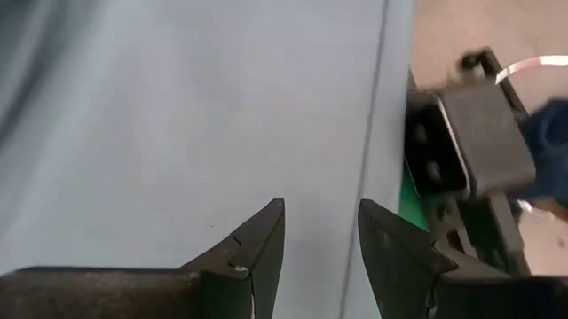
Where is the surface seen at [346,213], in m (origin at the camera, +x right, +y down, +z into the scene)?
(0.031, 0.026, 0.148)

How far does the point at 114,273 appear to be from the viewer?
0.04 metres

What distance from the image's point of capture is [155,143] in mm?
153

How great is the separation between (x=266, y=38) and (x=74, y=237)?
0.15 meters

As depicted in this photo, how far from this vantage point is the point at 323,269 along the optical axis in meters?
0.14

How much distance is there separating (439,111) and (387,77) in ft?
0.19

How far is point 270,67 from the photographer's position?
16.8cm

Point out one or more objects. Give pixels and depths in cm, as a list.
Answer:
- hem [380,133]: 15.3 cm

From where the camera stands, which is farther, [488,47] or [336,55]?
[488,47]

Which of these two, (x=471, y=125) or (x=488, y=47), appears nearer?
(x=471, y=125)

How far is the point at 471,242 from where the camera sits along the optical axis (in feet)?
0.44

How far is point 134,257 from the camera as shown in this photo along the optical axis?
0.15m

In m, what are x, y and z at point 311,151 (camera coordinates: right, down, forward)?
(0.013, -0.006, 0.154)

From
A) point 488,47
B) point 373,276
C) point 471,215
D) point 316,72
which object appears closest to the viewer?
point 373,276

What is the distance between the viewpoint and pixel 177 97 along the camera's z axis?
0.16 metres

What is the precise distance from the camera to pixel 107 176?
0.488ft

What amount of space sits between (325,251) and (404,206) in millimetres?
49

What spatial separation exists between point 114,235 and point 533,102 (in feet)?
4.04
